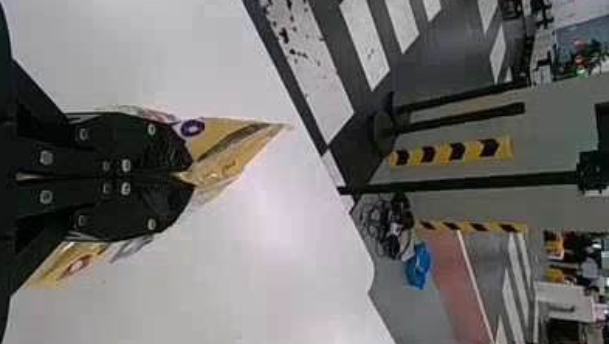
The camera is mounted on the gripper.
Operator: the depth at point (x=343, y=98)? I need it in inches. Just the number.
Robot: 83.7
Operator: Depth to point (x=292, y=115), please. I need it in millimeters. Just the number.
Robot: 579
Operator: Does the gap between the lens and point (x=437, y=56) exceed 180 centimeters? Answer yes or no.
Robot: yes
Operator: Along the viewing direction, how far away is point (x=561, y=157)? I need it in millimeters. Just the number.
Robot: 1908
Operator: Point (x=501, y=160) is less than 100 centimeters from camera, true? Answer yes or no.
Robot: no
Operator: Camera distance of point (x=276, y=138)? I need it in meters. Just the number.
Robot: 0.549
